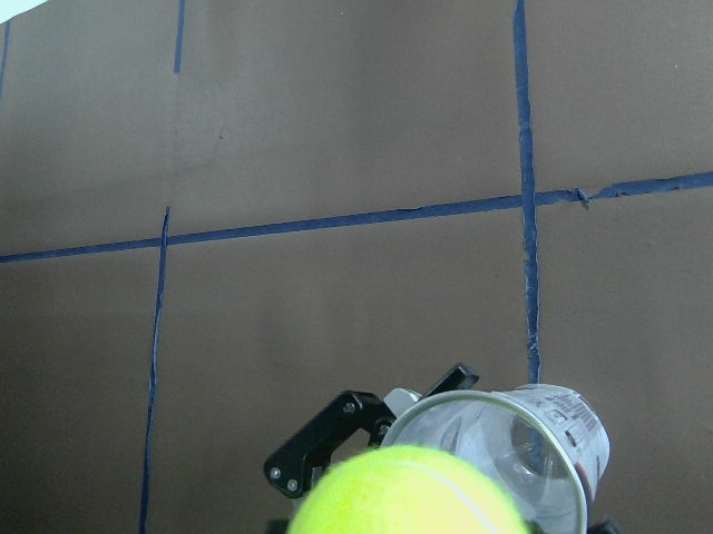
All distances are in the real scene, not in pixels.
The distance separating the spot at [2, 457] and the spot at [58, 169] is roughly 39.2 cm.
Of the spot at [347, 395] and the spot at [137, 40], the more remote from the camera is the spot at [137, 40].
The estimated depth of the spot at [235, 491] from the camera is 49.3 cm.
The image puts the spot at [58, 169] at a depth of 70.8 cm.
